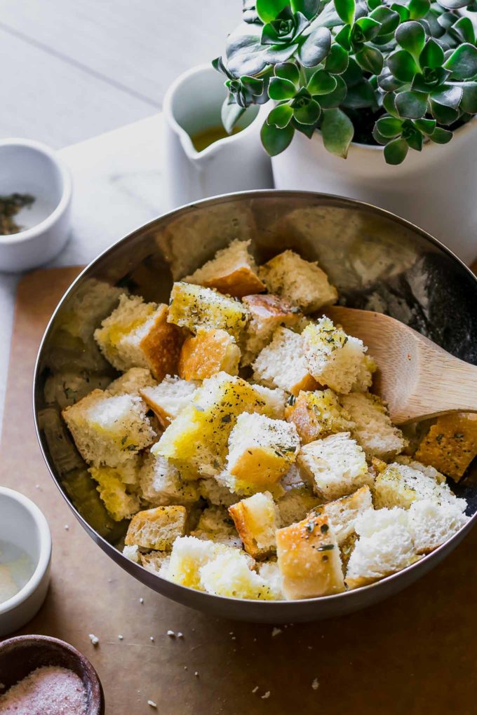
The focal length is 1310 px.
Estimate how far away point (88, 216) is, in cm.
90.0
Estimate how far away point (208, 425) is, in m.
0.728
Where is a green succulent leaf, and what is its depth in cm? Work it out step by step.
Pixel: (337, 132)
Edges: (333, 109), (343, 158)
Size in the image = √((343 − 333)² + (158 − 109)²) = 50 px
Actual size ≈ 2.8 cm
Distance = focal length × actual size / size in the image = 1310 × 2.8 / 50 = 73.4 cm
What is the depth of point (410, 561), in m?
0.676
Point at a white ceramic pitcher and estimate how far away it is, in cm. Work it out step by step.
Pixel: (220, 154)
Edges: (186, 73), (226, 193)
Size in the image = √((226 − 186)² + (193 − 73)²) = 126 px
Actual size ≈ 8.0 cm
Distance = focal length × actual size / size in the image = 1310 × 8.0 / 126 = 83.2 cm
